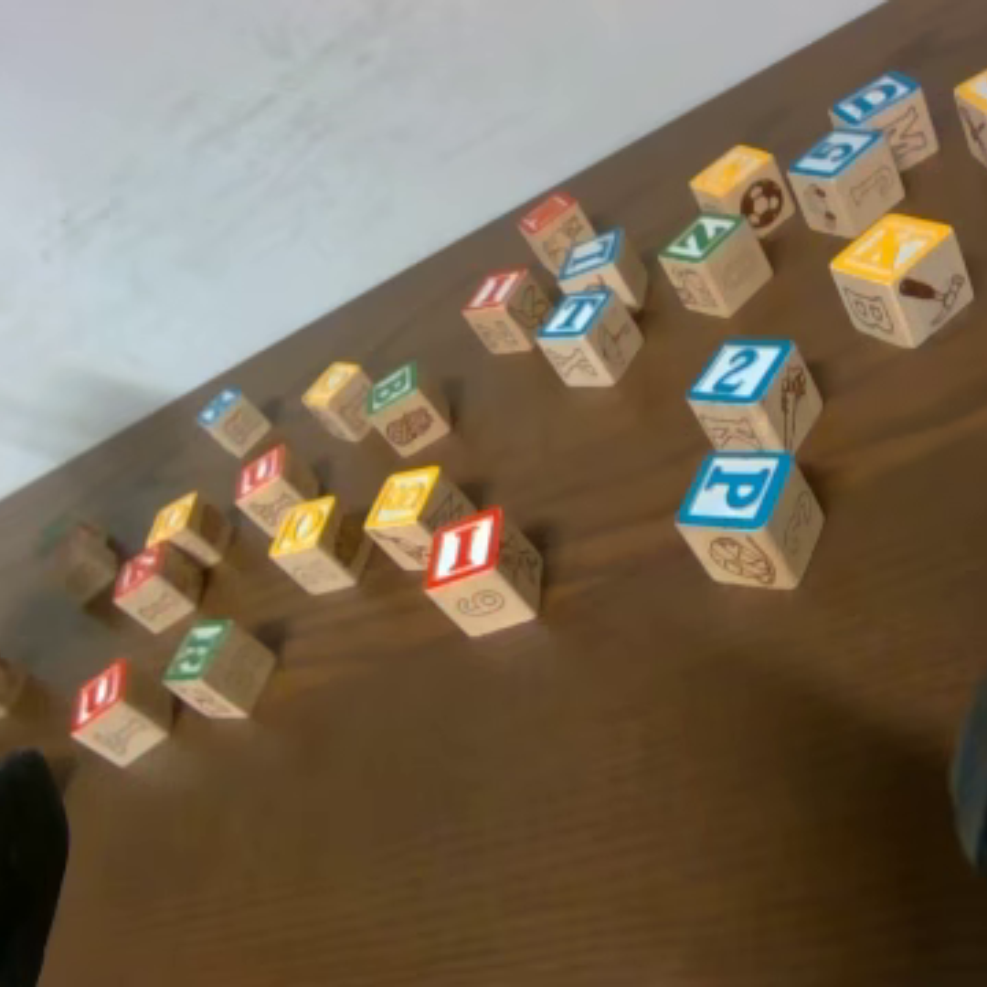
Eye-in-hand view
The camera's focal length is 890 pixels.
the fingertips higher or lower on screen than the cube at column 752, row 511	lower
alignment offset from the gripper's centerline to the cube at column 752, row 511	right by 7.3 centimetres, down by 4.1 centimetres
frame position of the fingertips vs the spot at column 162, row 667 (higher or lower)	lower
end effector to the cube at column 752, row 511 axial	16.0 centimetres
